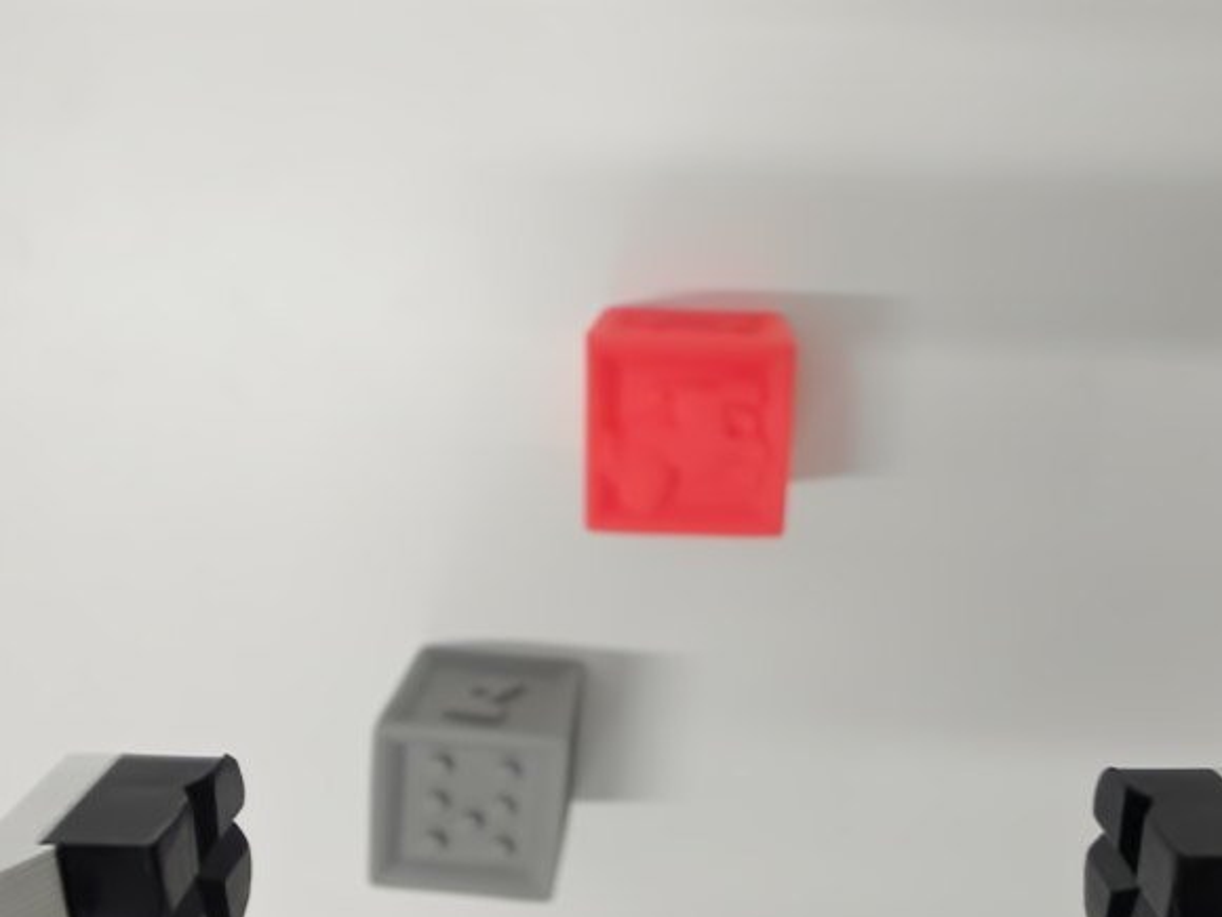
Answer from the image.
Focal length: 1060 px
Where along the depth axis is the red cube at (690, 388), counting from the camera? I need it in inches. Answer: Its depth is about 10.9 in.
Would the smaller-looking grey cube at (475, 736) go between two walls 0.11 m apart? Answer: yes
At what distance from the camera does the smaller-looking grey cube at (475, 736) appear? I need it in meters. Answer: Estimated at 0.304 m.
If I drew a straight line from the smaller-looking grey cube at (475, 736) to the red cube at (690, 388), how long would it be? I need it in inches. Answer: It comes to 4.6 in.
